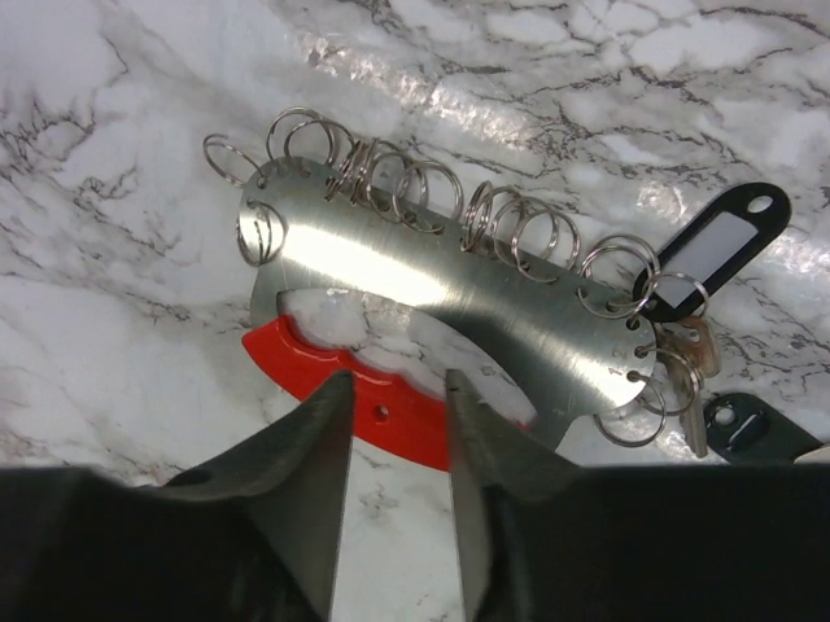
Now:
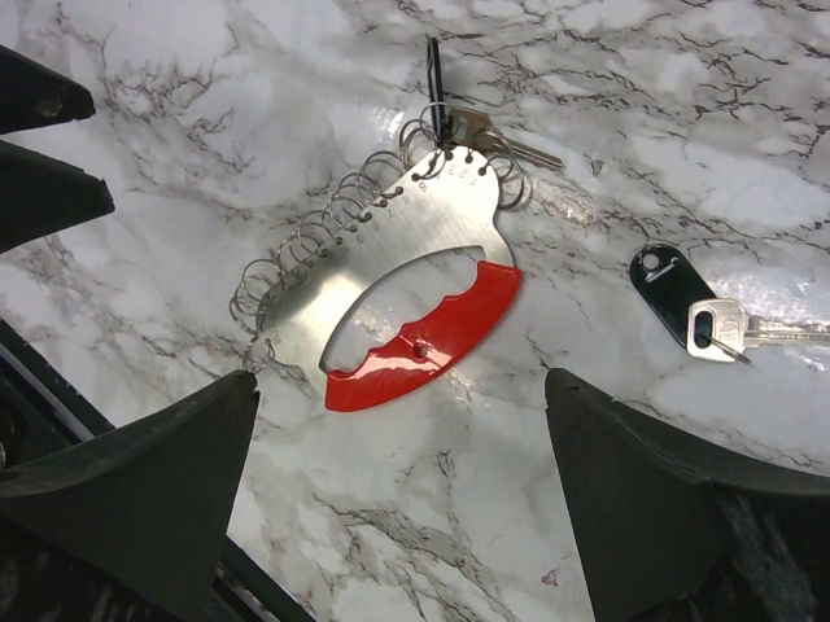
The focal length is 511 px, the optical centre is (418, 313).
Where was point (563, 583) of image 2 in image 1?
out of view
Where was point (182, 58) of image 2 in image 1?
[42, 87]
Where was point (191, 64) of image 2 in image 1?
[58, 95]
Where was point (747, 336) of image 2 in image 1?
out of view
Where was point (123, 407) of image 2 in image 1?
hidden
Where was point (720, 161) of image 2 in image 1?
out of view
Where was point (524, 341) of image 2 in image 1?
hidden
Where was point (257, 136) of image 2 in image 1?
[179, 207]
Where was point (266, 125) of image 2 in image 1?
[190, 190]
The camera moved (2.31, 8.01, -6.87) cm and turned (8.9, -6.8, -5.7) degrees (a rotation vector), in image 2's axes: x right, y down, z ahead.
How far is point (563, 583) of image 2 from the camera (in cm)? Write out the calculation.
In image 1: out of view, so can't triangulate
Depth by eye ~ 22.6 cm
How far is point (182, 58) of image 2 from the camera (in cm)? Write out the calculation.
In image 1: (42, 87)
Lens distortion: small
With the camera's turn undone = (42, 87) rotated by (-8.9, 6.8, 5.7) degrees = (163, 160)
Parallax in y = 160 - 58 = 102 px
Pixels from centre = 160 - 313 = -153 px
Depth = (focal length * move down - pixels from centre * move ahead) / parallax = (511 * 8.01 - (-153) * (-6.87)) / 102 = (4093.11 - 1051.11) / 102 = 3042 / 102 = 29.8 cm
